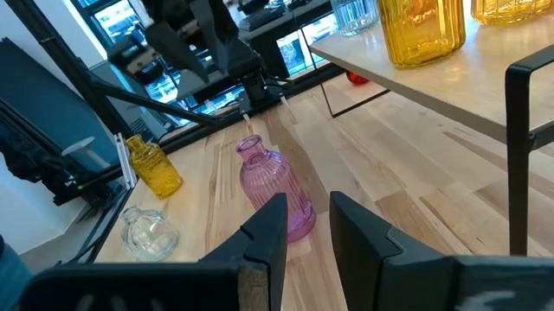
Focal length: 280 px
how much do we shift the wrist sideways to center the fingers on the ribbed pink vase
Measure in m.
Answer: That's 0.025 metres to the left.
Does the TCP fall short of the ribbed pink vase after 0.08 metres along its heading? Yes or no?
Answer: Yes.
